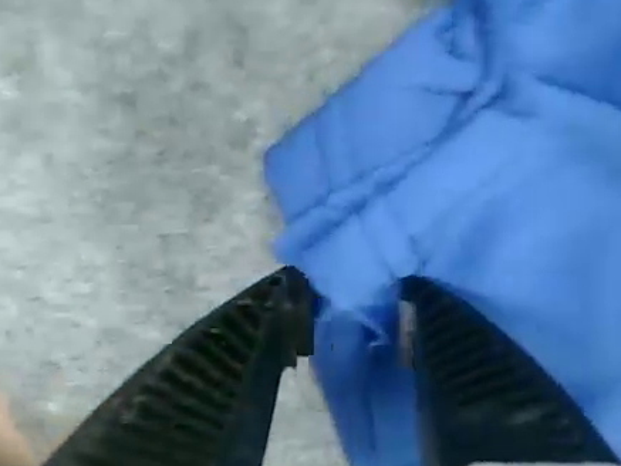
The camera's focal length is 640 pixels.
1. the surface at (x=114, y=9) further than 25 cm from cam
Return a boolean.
False
